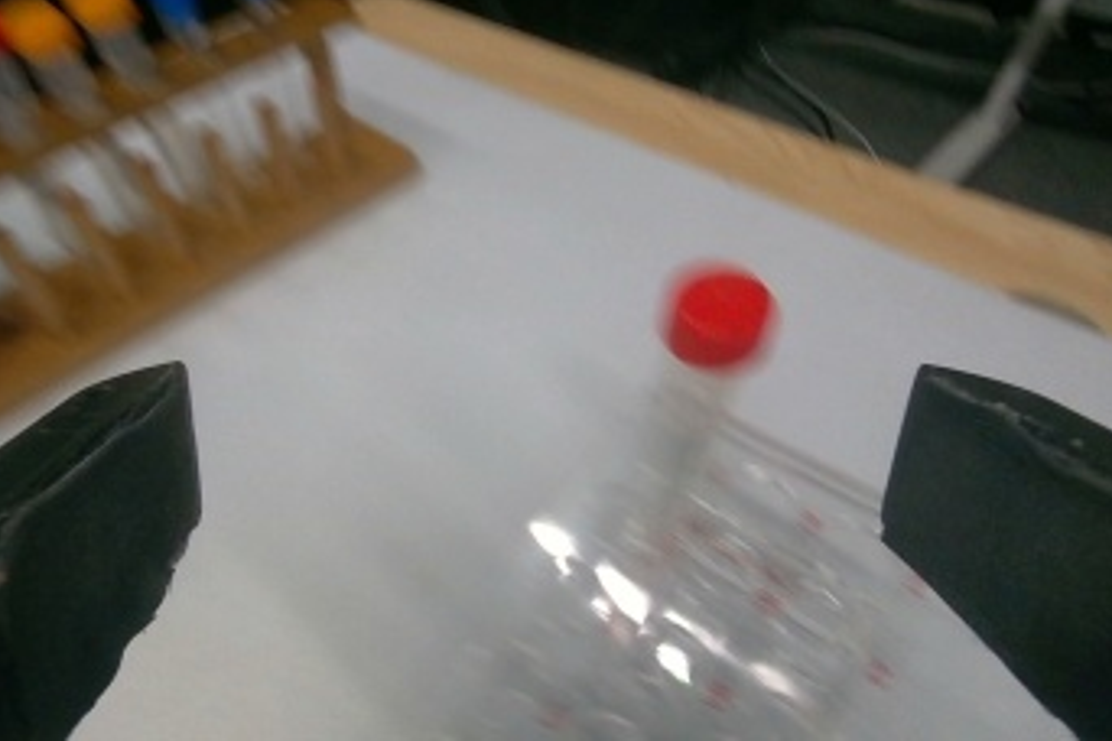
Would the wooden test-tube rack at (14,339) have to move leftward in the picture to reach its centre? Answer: No
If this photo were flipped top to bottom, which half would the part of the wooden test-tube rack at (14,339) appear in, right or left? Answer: Left
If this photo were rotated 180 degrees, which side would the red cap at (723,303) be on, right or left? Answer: Left
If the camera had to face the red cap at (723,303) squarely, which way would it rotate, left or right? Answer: Right
